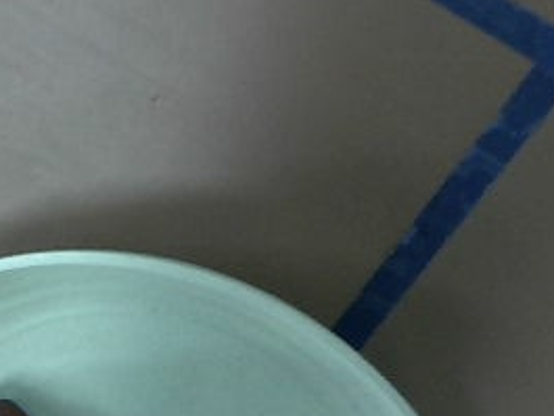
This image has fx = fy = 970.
Prompt: How far off is the spot at pixel [231, 297] from whoever took this picture?
(1) 10.2 inches
(2) 6.3 inches
(3) 2.4 inches
(4) 3.9 inches
Response: 1

Prompt: Is the distance from the camera to the spot at pixel [162, 312] smaller than the distance from the camera to the spot at pixel [427, 15]?
(1) Yes
(2) No
Response: 2

Prompt: what is distance between the spot at pixel [260, 362] and the spot at pixel [162, 312]
(1) 2.0 inches
(2) 1.2 inches
(3) 3.3 inches
Response: 2

